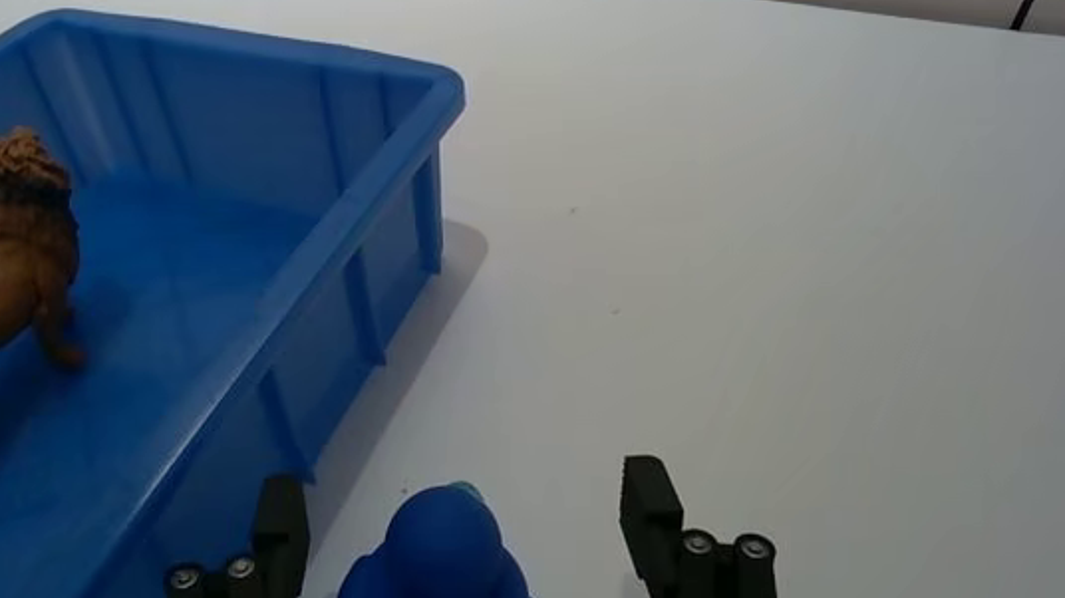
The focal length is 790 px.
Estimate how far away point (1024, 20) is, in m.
0.395
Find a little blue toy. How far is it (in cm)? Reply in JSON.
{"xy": [438, 589], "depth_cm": 16.6}
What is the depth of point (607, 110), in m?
0.364
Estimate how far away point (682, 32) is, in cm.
40.5
